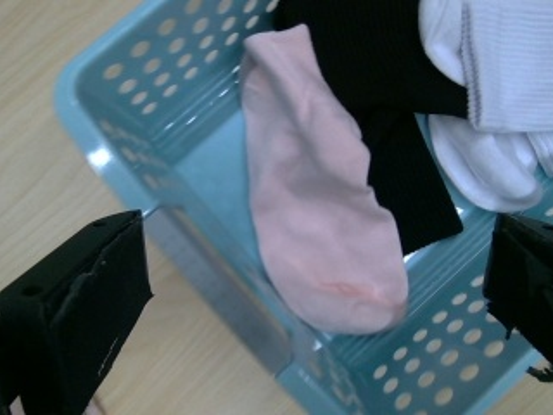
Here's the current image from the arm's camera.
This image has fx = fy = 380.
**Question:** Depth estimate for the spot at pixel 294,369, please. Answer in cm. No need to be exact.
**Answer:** 15 cm

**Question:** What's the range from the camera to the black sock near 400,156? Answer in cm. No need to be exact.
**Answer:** 23 cm

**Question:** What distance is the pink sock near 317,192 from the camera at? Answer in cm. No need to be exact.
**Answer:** 21 cm

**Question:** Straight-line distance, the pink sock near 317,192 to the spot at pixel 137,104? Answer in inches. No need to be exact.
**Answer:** 4 in

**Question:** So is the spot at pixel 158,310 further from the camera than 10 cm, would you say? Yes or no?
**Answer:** Yes

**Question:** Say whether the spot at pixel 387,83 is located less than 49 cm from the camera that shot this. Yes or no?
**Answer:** Yes

